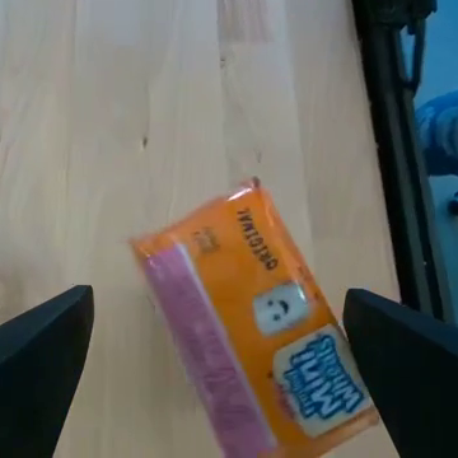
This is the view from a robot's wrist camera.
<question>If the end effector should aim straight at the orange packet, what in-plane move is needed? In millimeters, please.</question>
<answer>10 right, then 4 down</answer>
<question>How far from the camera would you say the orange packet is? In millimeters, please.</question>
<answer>102</answer>
